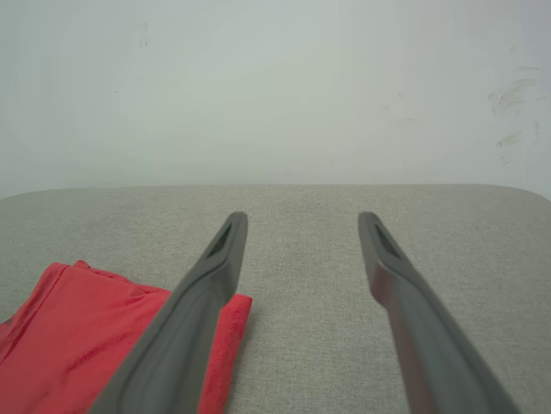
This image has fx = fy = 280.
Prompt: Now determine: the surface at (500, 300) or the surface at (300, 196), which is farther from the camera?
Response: the surface at (300, 196)

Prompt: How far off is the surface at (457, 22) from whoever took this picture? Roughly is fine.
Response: 461 mm

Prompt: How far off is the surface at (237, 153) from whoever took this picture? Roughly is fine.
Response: 688 mm

